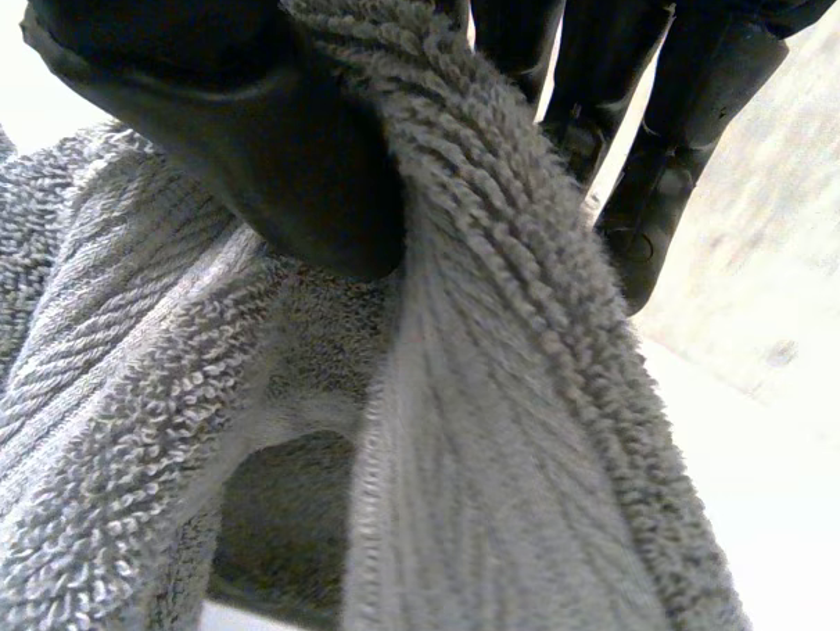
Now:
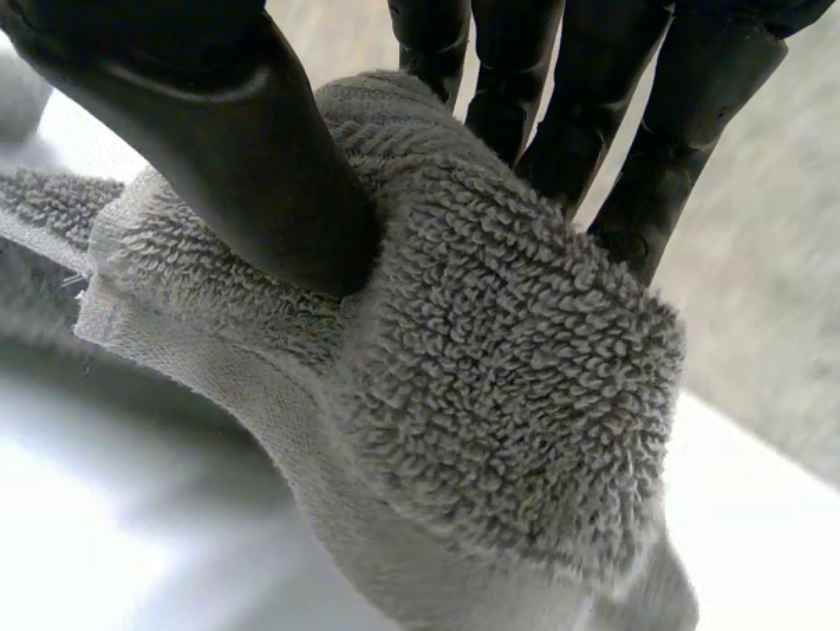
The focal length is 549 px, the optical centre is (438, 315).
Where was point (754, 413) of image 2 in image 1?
out of view
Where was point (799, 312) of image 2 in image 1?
out of view
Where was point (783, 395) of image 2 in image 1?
out of view
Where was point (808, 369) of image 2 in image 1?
out of view
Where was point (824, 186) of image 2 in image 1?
out of view
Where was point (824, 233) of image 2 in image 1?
out of view
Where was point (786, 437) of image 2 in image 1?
out of view
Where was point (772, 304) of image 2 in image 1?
out of view
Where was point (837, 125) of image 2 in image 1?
out of view
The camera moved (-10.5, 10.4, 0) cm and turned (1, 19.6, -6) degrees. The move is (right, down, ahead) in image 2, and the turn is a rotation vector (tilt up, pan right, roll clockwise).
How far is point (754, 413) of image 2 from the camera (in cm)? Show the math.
In image 1: out of view, so can't triangulate
Depth by eye ≈ 62.9 cm
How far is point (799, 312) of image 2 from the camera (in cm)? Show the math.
In image 1: out of view, so can't triangulate
Depth by eye ≈ 59.6 cm
